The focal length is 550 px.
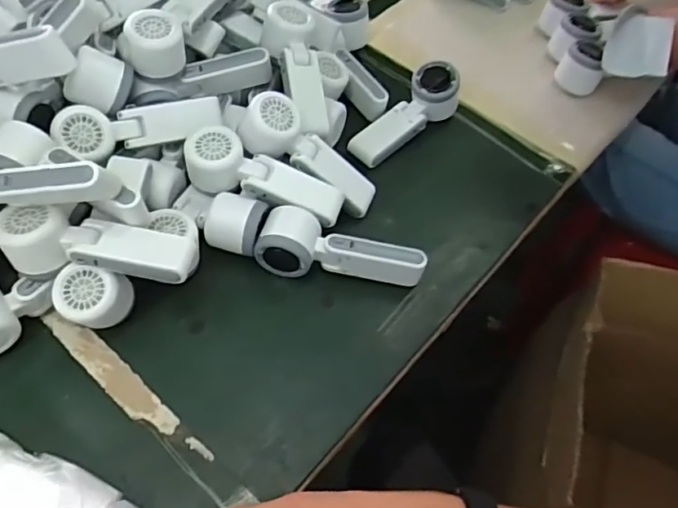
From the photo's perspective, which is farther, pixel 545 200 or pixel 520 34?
pixel 520 34

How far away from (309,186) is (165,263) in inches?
6.75

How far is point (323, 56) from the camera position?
663 millimetres

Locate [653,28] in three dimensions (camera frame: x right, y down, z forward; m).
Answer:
(0.393, -0.282, 0.688)

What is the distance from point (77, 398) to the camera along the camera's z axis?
19.10 inches

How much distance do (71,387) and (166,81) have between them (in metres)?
0.332

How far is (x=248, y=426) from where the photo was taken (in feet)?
1.599

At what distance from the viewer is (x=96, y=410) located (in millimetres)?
481

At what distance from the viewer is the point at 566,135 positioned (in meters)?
0.718

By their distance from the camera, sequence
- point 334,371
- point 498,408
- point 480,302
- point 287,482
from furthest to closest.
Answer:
point 480,302, point 498,408, point 334,371, point 287,482

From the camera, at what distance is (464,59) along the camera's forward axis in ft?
2.787

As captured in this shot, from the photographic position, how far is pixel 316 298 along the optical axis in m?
0.555

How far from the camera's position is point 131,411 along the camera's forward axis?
0.483 m

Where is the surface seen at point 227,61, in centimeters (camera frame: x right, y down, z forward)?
(-12.4, -21.4, 60.9)

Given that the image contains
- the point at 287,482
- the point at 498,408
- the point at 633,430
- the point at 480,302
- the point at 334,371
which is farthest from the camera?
the point at 480,302

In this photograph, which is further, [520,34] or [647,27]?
[520,34]

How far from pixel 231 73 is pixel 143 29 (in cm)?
10.2

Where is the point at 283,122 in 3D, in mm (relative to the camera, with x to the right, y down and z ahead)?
(-56, -133, 557)

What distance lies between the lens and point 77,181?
437 millimetres

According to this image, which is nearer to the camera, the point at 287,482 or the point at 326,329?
the point at 287,482

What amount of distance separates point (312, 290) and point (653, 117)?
70.3 centimetres

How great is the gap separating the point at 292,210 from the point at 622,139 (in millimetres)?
558

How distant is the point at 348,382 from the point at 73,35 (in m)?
0.425
